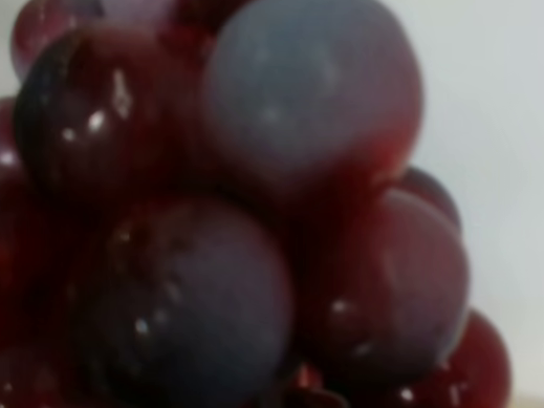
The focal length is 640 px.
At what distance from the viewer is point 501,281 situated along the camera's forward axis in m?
0.332

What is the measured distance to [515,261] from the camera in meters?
0.337

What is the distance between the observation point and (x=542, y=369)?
311 mm

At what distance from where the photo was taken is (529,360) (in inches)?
12.34
